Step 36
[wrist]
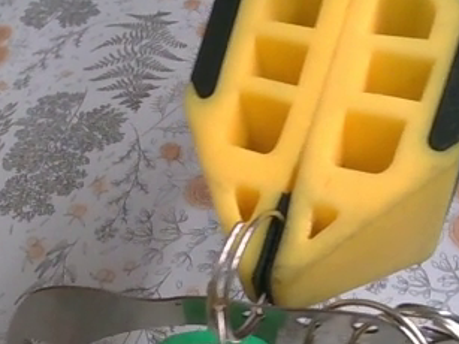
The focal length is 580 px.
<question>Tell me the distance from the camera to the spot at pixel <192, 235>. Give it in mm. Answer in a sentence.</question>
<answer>Measured from the camera, the spot at pixel <192, 235> is 438 millimetres away.</answer>
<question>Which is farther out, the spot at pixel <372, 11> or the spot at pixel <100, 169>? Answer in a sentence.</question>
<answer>Of the spot at pixel <372, 11> and the spot at pixel <100, 169>, the one sitting further away is the spot at pixel <100, 169>.</answer>
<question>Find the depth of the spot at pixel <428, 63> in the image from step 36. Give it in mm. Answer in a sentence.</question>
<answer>The camera depth at the spot at pixel <428, 63> in the image from step 36 is 101 millimetres.</answer>
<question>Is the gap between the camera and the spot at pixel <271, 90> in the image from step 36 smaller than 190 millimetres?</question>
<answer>yes</answer>
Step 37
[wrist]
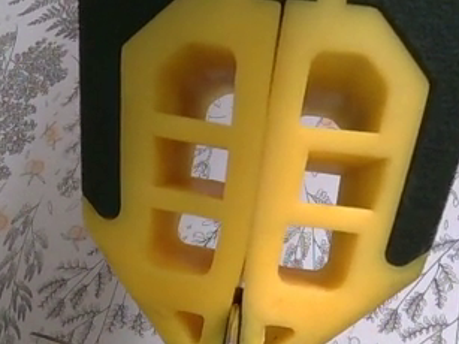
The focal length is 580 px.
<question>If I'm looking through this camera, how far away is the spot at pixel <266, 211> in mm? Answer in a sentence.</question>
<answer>The estimated depth of the spot at pixel <266, 211> from the camera is 86 millimetres.</answer>
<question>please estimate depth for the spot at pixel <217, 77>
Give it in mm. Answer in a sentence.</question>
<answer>The camera is separated from the spot at pixel <217, 77> by 94 millimetres.</answer>
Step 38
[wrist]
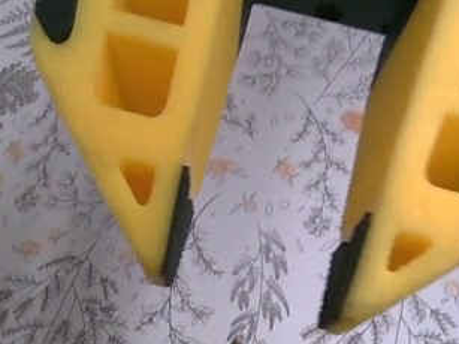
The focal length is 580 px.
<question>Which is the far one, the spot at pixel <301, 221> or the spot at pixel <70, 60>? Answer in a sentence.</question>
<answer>Ranking the spot at pixel <301, 221> and the spot at pixel <70, 60> by depth, the farther comes out as the spot at pixel <301, 221>.</answer>
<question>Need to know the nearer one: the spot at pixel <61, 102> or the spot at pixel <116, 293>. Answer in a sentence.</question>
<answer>Looking at the spot at pixel <61, 102> and the spot at pixel <116, 293>, the camera sits closer to the spot at pixel <61, 102>.</answer>
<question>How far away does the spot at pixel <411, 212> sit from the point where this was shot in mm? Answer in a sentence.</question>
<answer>The distance between the lens and the spot at pixel <411, 212> is 79 millimetres.</answer>
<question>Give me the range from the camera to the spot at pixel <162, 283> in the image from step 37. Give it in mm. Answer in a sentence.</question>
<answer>The spot at pixel <162, 283> in the image from step 37 is at a depth of 91 millimetres.</answer>
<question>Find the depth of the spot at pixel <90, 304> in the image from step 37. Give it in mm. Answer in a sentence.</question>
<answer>The z-distance from the camera to the spot at pixel <90, 304> in the image from step 37 is 356 millimetres.</answer>
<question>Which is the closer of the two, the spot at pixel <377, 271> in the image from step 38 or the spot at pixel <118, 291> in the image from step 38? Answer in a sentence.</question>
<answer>Weighing the spot at pixel <377, 271> in the image from step 38 against the spot at pixel <118, 291> in the image from step 38 for camera distance, the nearer is the spot at pixel <377, 271> in the image from step 38.</answer>
